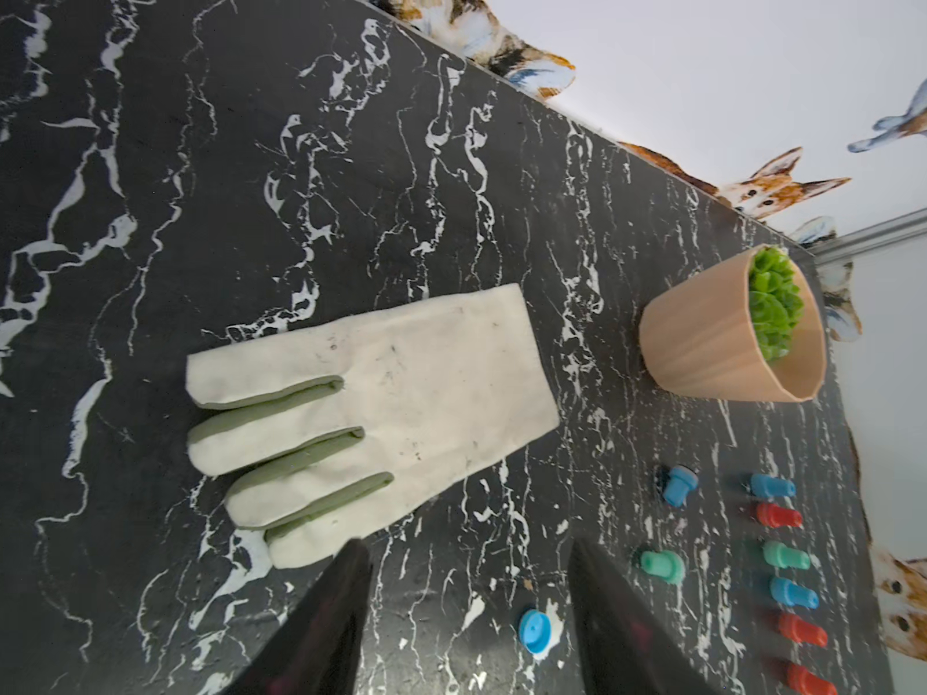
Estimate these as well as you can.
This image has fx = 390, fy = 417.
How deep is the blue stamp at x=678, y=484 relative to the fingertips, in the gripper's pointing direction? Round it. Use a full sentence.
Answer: The forward offset of the blue stamp at x=678, y=484 from the gripper's fingertips along the gripper's pointing direction is 23 cm.
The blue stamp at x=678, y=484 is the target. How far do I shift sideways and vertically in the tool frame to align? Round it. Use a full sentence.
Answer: The in-plane displacement from the gripper axis to the blue stamp at x=678, y=484 amounts to 21 cm to the right and 22 cm down.
